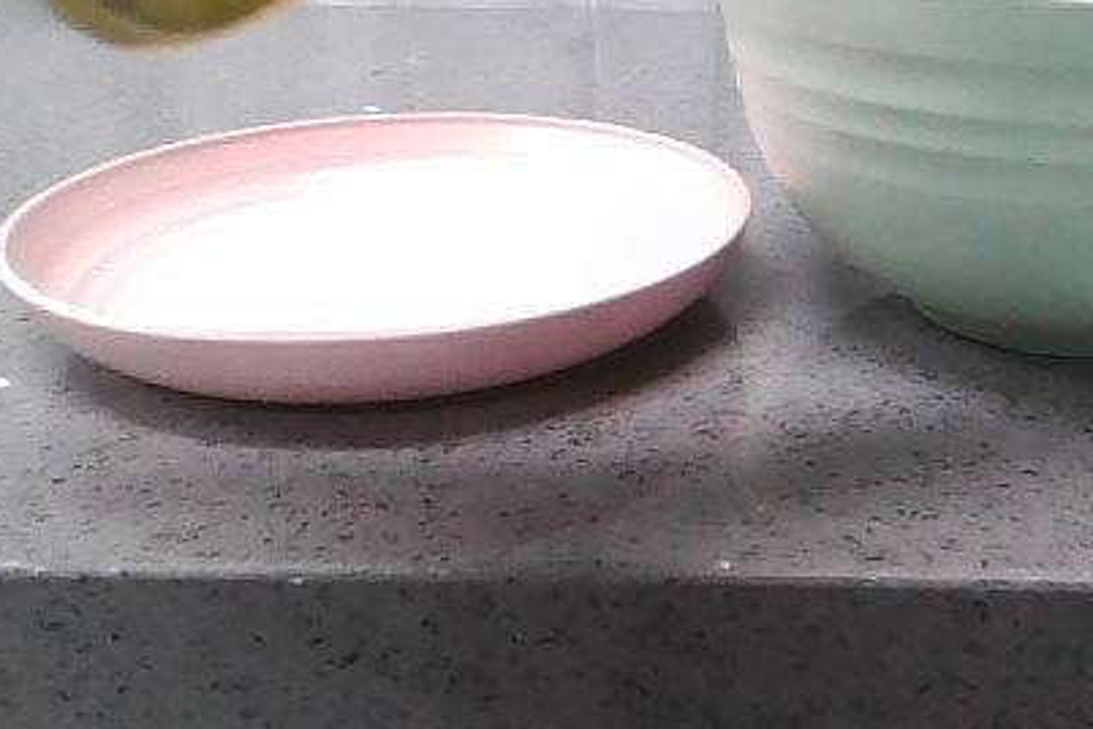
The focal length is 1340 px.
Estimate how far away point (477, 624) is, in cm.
25.7
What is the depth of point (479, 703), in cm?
26.4
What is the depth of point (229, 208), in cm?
42.6
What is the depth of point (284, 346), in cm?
28.0
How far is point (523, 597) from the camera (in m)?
0.25
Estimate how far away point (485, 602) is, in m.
0.25
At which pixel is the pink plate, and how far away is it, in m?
(194, 262), 0.400 m
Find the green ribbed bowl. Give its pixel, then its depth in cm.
(1050, 126), 26.7 cm
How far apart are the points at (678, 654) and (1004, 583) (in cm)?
6.4
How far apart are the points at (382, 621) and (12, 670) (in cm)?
7.6
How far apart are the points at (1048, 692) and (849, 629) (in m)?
0.04
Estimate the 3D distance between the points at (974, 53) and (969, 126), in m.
0.02
